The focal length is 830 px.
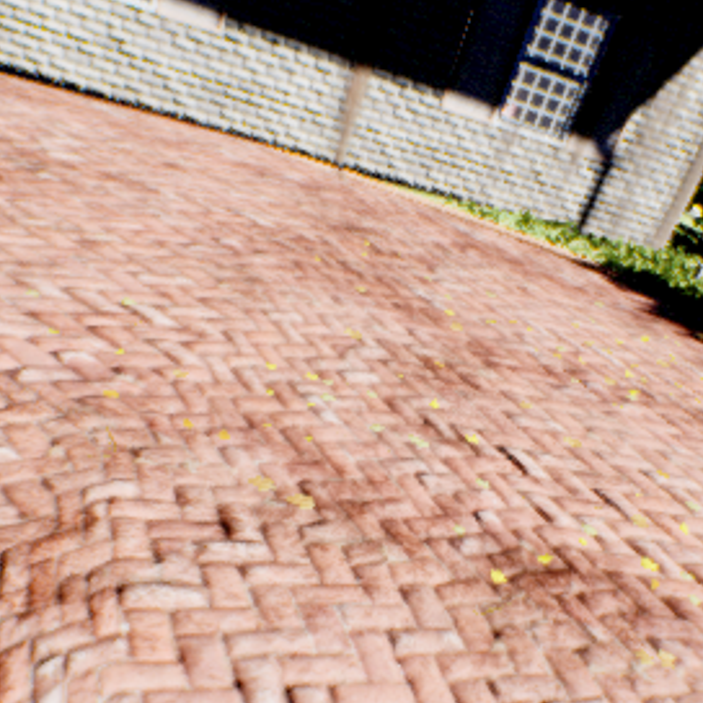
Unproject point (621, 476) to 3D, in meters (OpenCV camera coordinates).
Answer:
(1.74, 0.82, 5.13)

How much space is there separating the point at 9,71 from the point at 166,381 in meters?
6.24

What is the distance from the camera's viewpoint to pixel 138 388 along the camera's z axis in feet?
15.4

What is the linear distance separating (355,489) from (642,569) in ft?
5.24

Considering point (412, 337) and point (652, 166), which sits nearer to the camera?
point (412, 337)

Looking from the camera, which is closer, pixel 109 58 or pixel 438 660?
pixel 438 660

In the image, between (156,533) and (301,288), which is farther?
(301,288)

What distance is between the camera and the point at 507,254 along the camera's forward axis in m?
9.06

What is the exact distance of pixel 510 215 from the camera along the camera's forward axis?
1098 centimetres

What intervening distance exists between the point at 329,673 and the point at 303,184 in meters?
6.85

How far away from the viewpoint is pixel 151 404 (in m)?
4.58

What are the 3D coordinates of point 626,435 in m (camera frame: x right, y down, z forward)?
(1.97, 0.61, 5.72)

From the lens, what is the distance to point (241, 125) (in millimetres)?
9992

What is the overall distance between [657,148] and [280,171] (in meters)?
5.03

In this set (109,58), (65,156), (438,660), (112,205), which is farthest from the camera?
(109,58)

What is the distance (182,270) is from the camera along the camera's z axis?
6302mm

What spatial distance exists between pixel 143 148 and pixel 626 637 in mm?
6836

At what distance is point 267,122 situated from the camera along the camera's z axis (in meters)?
10.0

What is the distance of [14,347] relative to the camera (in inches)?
186

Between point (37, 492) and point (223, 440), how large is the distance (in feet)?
3.31

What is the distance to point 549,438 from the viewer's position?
5360 millimetres

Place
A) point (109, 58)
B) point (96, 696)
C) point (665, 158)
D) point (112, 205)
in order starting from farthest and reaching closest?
point (665, 158)
point (109, 58)
point (112, 205)
point (96, 696)

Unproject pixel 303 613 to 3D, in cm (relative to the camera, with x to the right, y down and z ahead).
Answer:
(-19, 110, 336)
